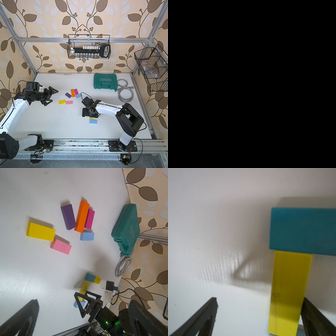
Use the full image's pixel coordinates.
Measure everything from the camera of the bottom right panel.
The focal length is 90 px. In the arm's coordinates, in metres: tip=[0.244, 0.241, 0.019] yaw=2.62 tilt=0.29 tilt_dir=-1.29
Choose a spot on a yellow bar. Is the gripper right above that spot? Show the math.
Yellow bar: at (288, 291)
Going straight down, the gripper lands at: (259, 294)
Gap right in the picture ≈ 0.029 m
Gap up in the picture ≈ 0.017 m
Picture right, in the arm's axes = (cos(yaw), sin(yaw)) = (cos(2.62), sin(2.62)) = (-0.867, 0.498)
Picture up, in the arm's axes = (-sin(yaw), cos(yaw)) = (-0.498, -0.867)
Move = gap right × picture right + gap up × picture up = 0.029 × (-0.867, 0.498) + 0.017 × (-0.498, -0.867) = (-0.034, 0.000) m
Goal = tip + move = (0.244, 0.241) + (-0.034, 0.000) = (0.210, 0.241) m
Length of the move = √((-0.034)² + 0.000²) = 0.034 m
Lined up (within 0.02 m)? 0.034 ≥ 0.02, so no
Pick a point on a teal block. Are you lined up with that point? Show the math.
Teal block: at (316, 232)
Going straight down, the gripper lands at: (259, 294)
Gap right in the picture ≈ 0.043 m
Gap up in the picture ≈ 0.068 m
Picture right, in the arm's axes = (cos(yaw), sin(yaw)) = (cos(2.62), sin(2.62)) = (-0.867, 0.498)
Picture up, in the arm's axes = (-sin(yaw), cos(yaw)) = (-0.498, -0.867)
Move = gap right × picture right + gap up × picture up = 0.043 × (-0.867, 0.498) + 0.068 × (-0.498, -0.867) = (-0.071, -0.038) m
Goal = tip + move = (0.244, 0.241) + (-0.071, -0.038) = (0.173, 0.203) m
Length of the move = √((-0.071)² + (-0.038)²) = 0.081 m
Lined up (within 0.02 m)? 0.081 ≥ 0.02, so no
